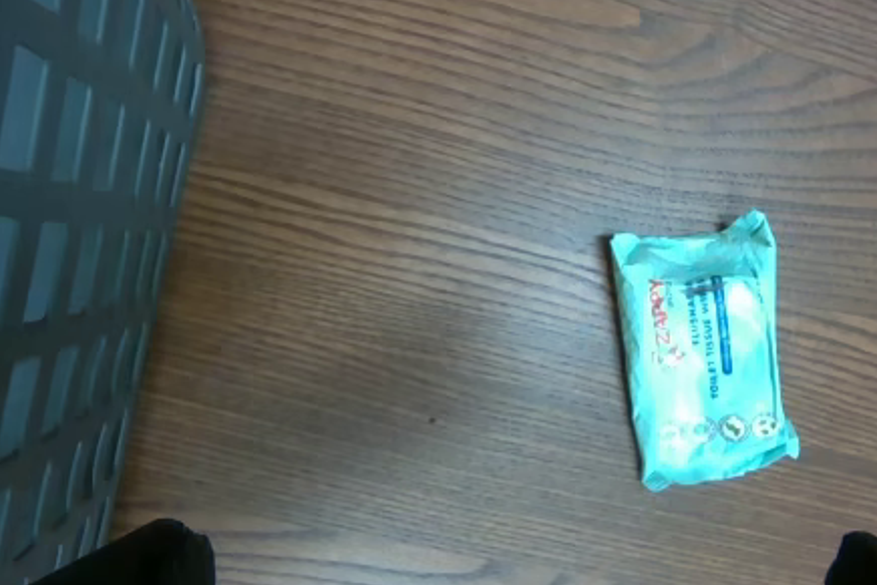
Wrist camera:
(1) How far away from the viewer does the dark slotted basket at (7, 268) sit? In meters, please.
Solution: 0.150m.
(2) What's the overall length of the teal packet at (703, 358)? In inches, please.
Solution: 4.8in.
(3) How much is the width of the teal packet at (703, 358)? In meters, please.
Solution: 0.073m.
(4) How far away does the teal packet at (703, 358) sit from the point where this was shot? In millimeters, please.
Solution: 309mm.
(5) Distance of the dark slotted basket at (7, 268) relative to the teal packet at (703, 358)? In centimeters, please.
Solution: 26.2cm.
